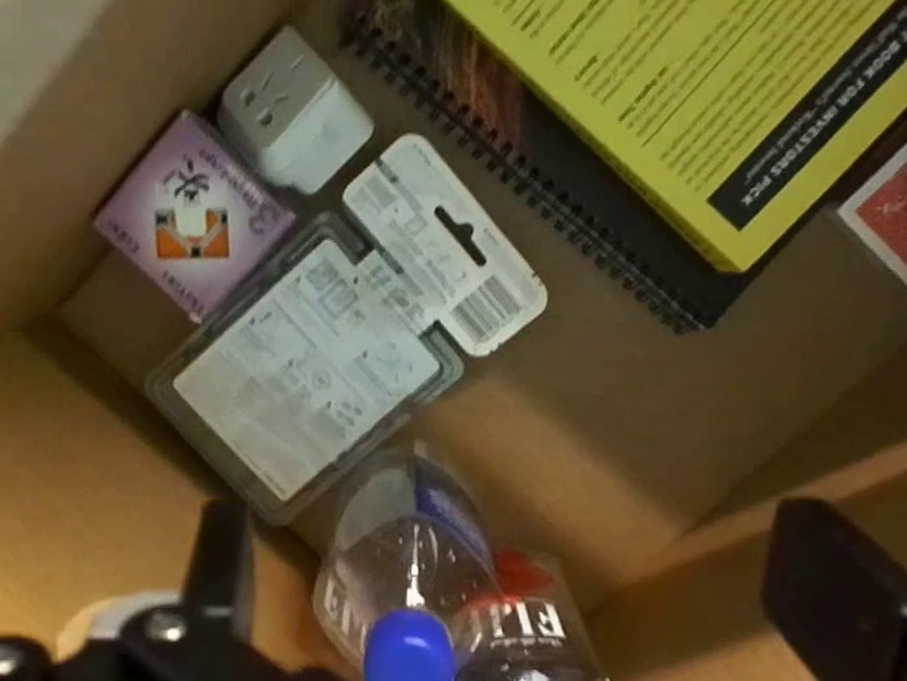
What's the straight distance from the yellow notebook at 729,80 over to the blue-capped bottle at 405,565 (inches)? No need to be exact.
approx 9 inches
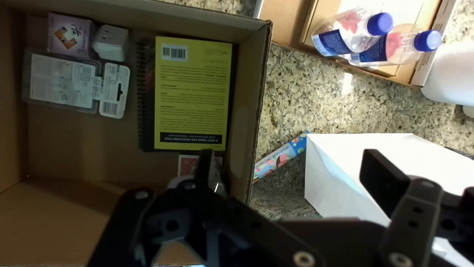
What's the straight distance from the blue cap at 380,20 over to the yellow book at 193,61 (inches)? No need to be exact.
approx 12 inches
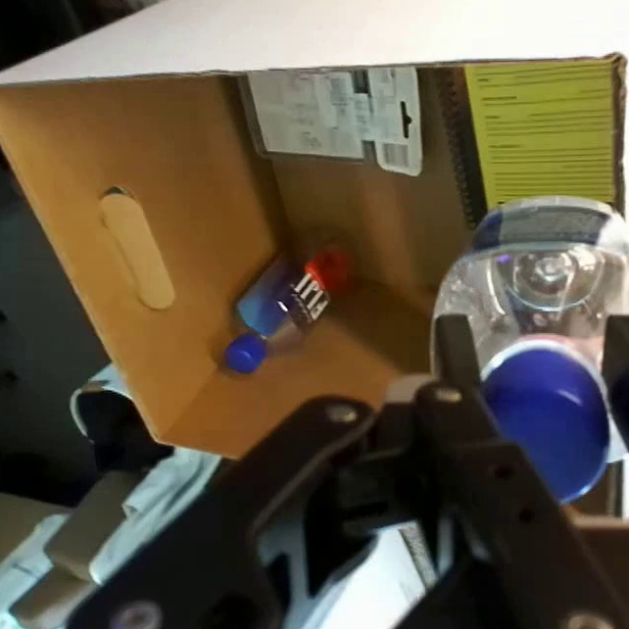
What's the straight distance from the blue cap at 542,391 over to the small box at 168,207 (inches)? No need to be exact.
approx 20 inches
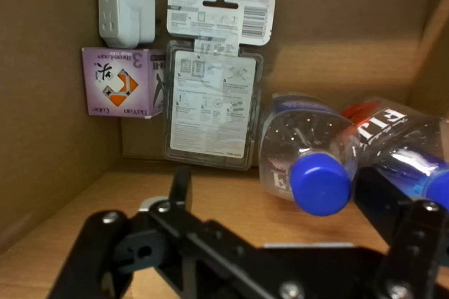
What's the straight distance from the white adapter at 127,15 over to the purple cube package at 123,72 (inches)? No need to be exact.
approx 2 inches
